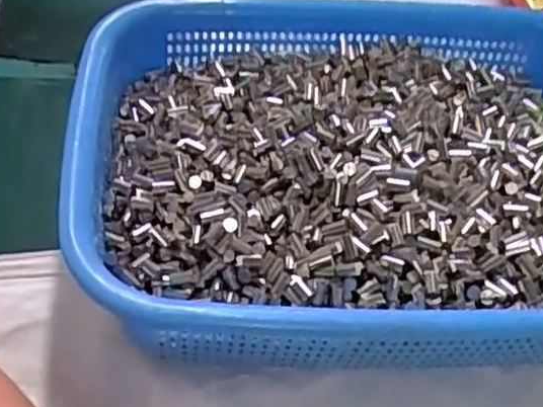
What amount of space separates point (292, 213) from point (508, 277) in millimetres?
98

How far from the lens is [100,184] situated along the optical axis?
1.116 feet

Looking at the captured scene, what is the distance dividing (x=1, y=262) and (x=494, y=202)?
0.237 m

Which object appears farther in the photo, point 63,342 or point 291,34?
point 291,34

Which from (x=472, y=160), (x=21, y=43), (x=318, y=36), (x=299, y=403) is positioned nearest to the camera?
(x=299, y=403)

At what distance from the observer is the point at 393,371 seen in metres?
0.332

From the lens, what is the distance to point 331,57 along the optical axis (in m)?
0.406

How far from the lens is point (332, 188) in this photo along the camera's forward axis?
0.338 metres

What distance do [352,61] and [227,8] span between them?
0.074 meters

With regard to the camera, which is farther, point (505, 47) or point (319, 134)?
point (505, 47)

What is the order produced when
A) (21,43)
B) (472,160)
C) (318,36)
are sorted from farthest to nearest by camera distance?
(21,43) > (318,36) > (472,160)

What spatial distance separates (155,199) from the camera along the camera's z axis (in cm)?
33.2

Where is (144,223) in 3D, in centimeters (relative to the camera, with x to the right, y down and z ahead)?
(-5.8, 0.9, 32.9)

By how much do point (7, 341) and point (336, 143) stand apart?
0.182 m

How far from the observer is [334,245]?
320 mm

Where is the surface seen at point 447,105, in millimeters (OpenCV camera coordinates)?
(92, -51, 390)

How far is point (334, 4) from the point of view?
1.339 ft

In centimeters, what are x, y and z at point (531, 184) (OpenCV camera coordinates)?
(12.4, -0.9, 35.8)

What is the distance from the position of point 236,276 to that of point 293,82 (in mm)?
126

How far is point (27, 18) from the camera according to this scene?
1.652 ft

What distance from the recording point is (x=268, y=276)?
31.5 cm

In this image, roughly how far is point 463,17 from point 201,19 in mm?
148

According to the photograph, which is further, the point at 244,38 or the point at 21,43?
the point at 21,43
